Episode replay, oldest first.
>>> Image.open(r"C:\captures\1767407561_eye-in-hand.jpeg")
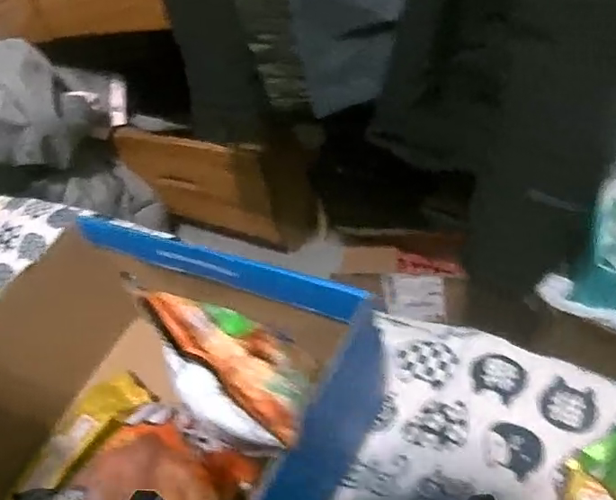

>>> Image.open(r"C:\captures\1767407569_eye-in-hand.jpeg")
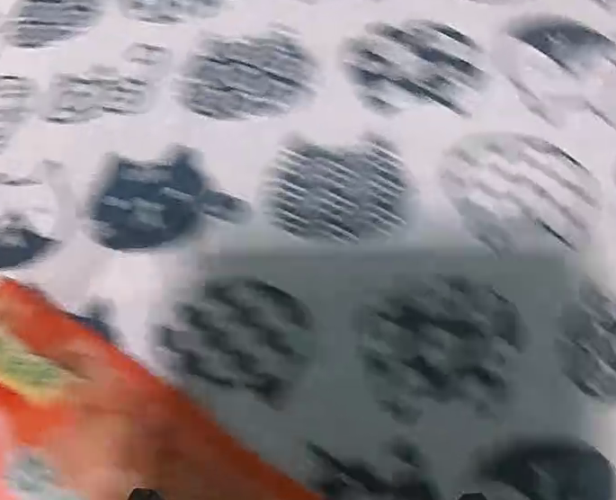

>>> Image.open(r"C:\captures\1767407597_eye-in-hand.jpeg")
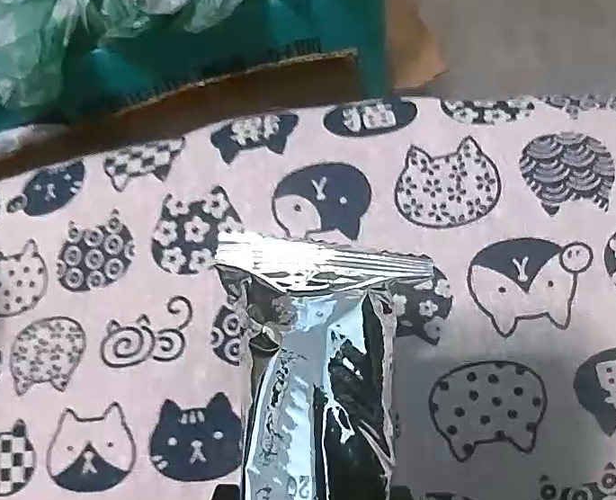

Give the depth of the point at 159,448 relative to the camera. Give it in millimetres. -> 198 millimetres
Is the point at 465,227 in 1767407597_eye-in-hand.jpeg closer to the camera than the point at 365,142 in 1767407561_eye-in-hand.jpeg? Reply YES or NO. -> YES
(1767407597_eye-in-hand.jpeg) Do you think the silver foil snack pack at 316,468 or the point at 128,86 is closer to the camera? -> the silver foil snack pack at 316,468
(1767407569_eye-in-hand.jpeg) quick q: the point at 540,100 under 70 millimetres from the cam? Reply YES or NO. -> NO
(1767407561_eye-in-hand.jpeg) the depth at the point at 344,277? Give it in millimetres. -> 750 millimetres
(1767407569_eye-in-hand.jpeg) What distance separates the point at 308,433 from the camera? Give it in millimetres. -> 132 millimetres
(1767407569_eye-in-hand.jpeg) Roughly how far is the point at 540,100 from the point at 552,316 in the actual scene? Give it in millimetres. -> 68 millimetres
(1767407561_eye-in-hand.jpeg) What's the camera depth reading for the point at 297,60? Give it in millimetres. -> 555 millimetres
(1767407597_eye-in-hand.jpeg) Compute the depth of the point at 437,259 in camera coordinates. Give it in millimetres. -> 209 millimetres
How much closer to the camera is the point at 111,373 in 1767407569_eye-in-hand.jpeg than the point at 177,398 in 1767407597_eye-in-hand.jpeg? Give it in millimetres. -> 86 millimetres
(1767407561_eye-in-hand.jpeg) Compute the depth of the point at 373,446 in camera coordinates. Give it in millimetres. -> 323 millimetres
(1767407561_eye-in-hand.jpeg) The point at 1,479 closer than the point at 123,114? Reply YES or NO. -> YES
